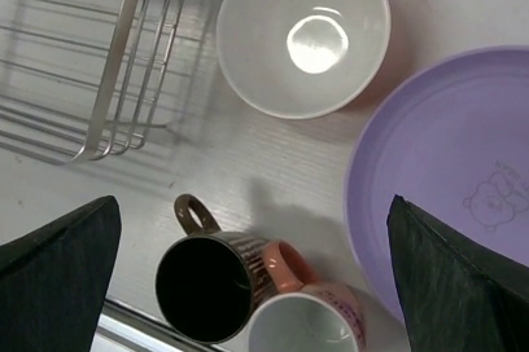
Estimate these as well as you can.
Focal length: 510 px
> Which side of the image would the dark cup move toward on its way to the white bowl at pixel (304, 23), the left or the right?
Right
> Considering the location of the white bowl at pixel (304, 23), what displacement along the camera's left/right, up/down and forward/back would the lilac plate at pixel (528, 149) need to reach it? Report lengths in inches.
Left 5.6in, then up 3.7in, then forward 2.1in
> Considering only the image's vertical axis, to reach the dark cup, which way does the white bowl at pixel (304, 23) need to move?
Down
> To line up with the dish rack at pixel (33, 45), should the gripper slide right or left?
Left
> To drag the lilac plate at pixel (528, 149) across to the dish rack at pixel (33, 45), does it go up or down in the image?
Up
